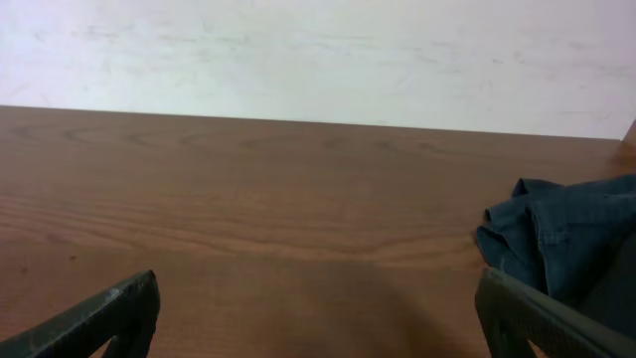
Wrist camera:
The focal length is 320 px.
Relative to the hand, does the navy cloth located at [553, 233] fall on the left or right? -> Right, as far as I can tell.
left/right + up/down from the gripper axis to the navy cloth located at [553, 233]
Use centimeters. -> Move 21.5 centimeters right and 9.5 centimeters down.
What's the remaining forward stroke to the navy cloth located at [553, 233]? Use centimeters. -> Roughly 17.2 centimeters ahead of the tips.
